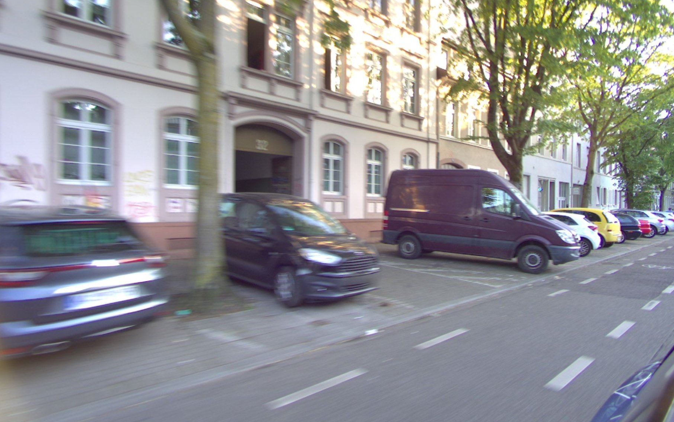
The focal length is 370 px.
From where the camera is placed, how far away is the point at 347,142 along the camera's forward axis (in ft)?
44.8

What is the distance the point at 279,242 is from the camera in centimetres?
574

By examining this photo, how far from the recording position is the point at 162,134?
9440 mm

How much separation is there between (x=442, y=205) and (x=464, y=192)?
26.8 inches

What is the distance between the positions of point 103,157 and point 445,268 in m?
8.96

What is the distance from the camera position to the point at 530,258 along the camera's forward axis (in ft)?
30.6

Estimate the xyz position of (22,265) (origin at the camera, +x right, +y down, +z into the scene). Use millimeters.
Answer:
(-2632, 443, 3041)

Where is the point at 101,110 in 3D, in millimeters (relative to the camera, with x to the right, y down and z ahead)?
(-5901, -2422, 9111)

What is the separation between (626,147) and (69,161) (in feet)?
92.5

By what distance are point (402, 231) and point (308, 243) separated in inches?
254

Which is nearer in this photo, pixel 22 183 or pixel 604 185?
pixel 22 183

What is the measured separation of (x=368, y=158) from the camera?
14.7 meters

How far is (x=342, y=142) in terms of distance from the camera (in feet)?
44.9

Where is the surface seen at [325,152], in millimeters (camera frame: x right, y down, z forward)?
(-408, -2026, 13232)

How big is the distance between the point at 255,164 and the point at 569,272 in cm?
1120

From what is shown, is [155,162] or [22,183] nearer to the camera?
[22,183]

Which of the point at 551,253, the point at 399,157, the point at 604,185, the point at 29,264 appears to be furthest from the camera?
the point at 604,185

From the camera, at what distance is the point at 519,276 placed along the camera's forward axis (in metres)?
8.57

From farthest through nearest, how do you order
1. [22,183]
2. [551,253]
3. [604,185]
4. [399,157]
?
[604,185] → [399,157] → [551,253] → [22,183]

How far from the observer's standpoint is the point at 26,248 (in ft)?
10.0

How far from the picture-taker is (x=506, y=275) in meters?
8.59

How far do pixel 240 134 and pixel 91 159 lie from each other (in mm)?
4062

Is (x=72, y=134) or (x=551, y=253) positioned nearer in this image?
(x=72, y=134)
